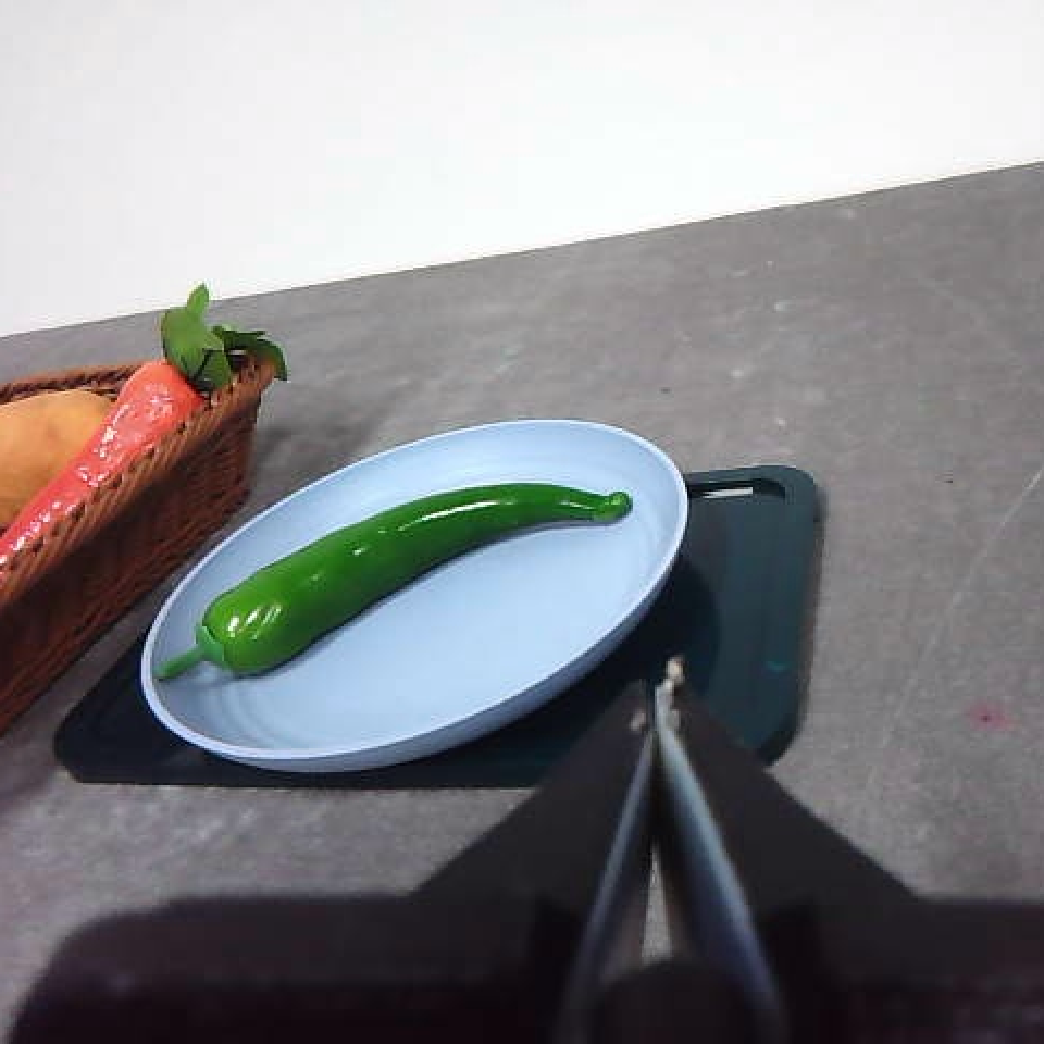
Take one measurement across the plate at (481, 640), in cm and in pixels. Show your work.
Actual span ≈ 19.0 cm
Edges: (151, 706), (686, 492)
Apparent span = √((686 - 151)² + (706 - 492)²) = 576 px
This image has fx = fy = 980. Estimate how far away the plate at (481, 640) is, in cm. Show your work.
Depth = focal length · actual span / apparent span = 980 · 19.0 / 576 = 32.3 cm
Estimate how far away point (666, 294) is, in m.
0.61
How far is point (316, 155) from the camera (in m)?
0.73
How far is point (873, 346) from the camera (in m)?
0.49
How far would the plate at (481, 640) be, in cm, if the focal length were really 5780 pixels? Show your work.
Depth = focal length · actual span / apparent span = 5780 · 19.0 / 576 = 190.7 cm
